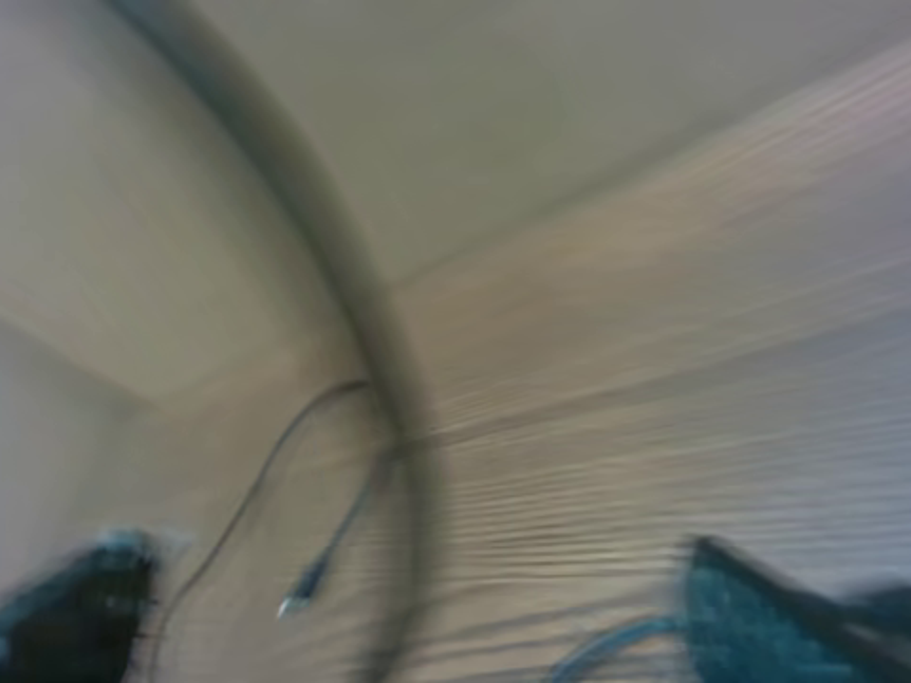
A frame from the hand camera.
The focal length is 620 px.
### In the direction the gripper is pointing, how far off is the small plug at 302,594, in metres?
0.214 metres

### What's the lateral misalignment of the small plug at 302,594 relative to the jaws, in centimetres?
left: 7.9 centimetres

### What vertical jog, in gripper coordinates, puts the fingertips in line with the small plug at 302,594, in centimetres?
down: 23.8 centimetres

